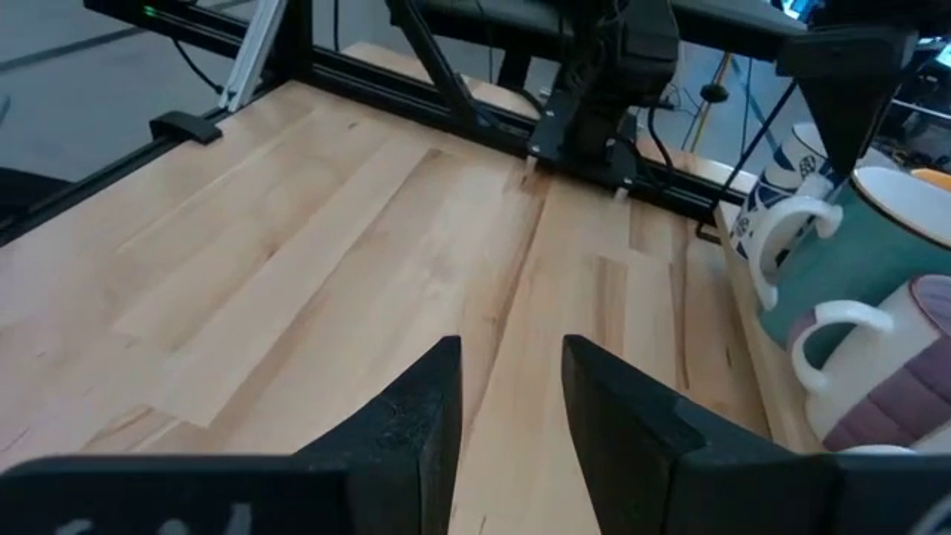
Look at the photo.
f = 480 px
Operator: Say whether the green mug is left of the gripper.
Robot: No.
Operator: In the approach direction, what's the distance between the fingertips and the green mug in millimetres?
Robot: Roughly 182 millimetres.
